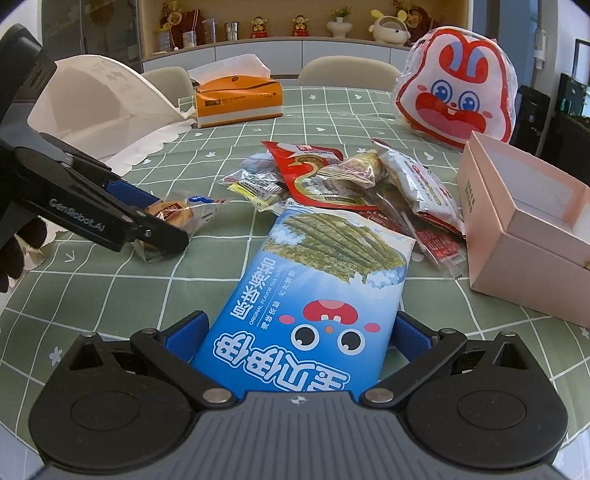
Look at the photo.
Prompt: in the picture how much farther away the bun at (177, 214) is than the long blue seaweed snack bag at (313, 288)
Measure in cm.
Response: 5.1 cm behind.

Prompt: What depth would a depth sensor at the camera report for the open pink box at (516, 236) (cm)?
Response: The camera is 13.0 cm from the open pink box at (516, 236).

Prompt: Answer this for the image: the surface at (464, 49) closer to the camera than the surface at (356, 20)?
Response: yes

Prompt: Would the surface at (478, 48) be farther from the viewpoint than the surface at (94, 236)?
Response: yes

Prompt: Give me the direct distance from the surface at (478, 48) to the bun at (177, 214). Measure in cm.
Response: My estimate is 47.9 cm.

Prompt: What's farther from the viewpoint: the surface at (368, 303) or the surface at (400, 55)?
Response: The surface at (400, 55) is farther.

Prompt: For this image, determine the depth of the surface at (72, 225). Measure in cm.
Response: I'd say 10.5 cm.

